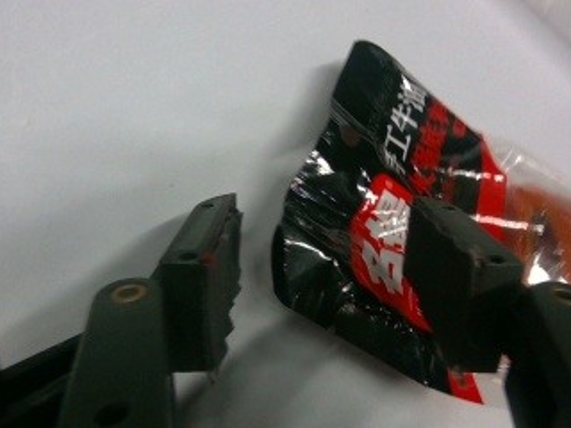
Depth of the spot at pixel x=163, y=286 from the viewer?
Around 6.8 cm.
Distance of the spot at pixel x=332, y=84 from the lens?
It's about 15.8 cm away.
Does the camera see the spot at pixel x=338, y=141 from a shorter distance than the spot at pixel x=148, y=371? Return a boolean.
false
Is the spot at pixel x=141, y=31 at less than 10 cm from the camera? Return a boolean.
false
